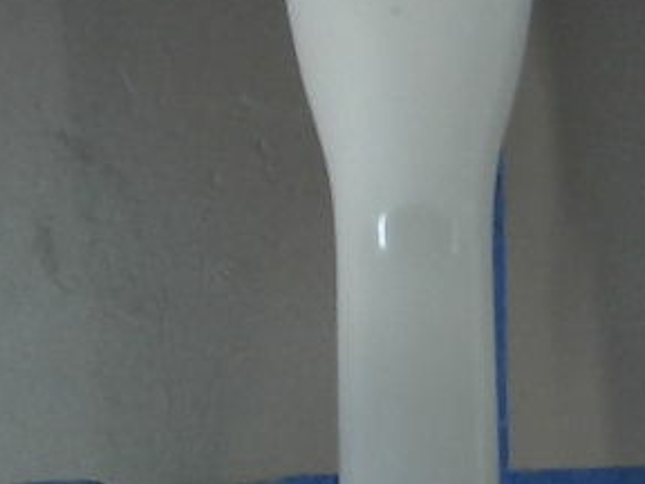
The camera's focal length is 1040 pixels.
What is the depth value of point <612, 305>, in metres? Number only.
0.220
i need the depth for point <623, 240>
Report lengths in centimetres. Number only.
21.7
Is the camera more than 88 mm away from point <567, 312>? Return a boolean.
True
